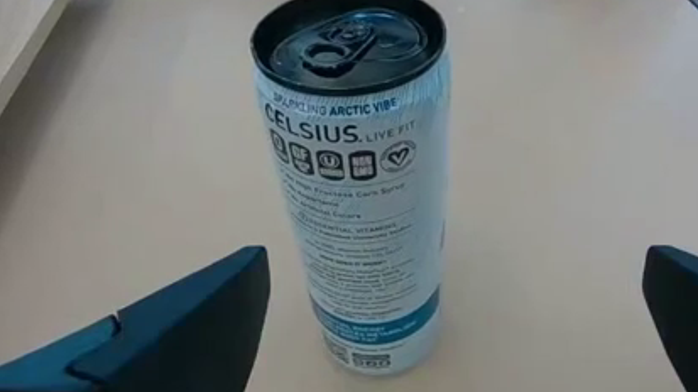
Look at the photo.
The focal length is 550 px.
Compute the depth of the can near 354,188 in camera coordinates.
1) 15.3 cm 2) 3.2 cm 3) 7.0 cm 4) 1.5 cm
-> 1) 15.3 cm
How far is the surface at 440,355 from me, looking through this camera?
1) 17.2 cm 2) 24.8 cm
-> 2) 24.8 cm
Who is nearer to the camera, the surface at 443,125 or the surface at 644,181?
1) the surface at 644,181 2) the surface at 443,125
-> 2) the surface at 443,125
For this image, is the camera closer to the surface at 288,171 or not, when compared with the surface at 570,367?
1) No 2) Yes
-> 2) Yes
